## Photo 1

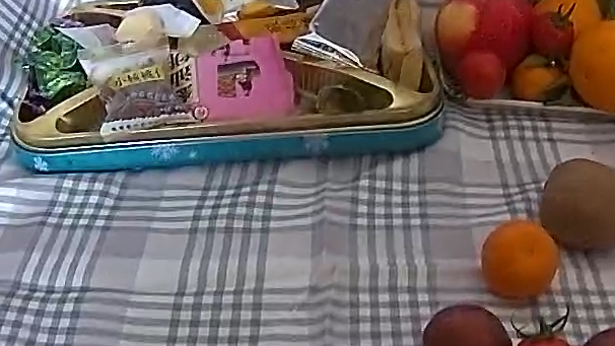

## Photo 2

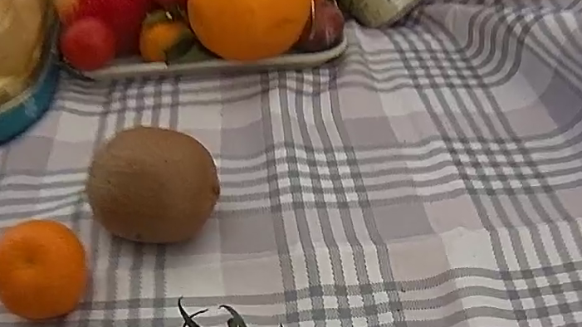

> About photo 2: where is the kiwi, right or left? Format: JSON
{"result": "left"}
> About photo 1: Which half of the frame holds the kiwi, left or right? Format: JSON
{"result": "right"}
